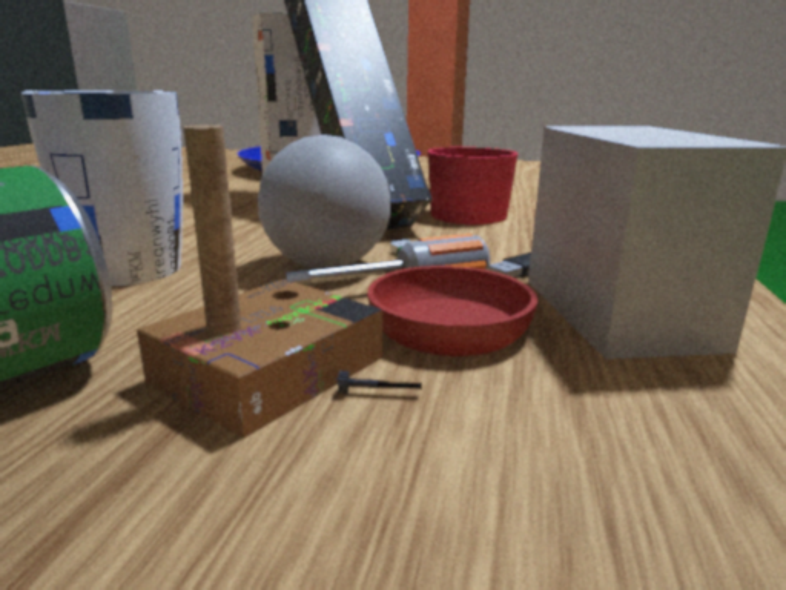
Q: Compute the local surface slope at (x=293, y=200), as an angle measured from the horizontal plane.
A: About 77 deg.
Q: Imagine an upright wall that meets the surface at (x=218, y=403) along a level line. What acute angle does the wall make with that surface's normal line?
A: About 90 deg.
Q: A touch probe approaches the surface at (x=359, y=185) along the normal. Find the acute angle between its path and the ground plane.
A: About 25 deg.
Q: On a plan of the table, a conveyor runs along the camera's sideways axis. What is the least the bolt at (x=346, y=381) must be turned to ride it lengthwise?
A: About 4 deg.
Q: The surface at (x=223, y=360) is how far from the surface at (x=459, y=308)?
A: About 0.11 metres.
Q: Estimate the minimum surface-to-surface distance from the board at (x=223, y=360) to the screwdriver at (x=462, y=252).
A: About 0.02 metres.
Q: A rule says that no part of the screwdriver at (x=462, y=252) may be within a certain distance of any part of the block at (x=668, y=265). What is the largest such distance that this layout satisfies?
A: About 0.02 metres.
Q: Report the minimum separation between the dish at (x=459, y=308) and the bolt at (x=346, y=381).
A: About 0.02 metres.
